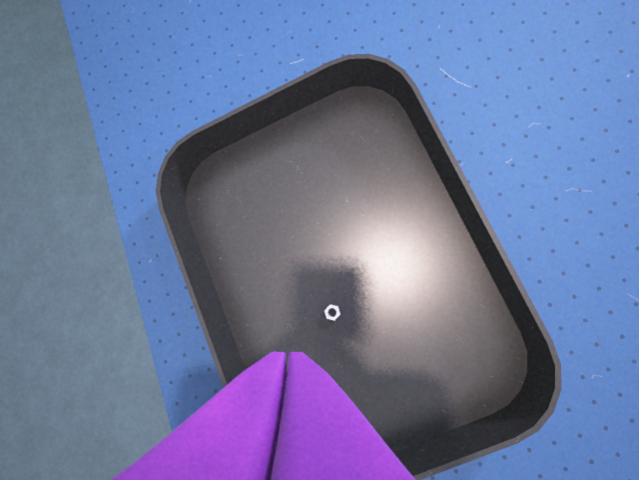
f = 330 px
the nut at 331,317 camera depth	23.2 cm
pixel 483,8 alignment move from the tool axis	12.8 cm to the right and 12.4 cm up
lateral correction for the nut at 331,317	1.6 cm to the right
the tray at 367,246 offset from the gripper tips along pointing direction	14.6 cm
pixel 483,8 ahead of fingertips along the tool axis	23.0 cm
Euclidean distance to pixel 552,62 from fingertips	27.8 cm
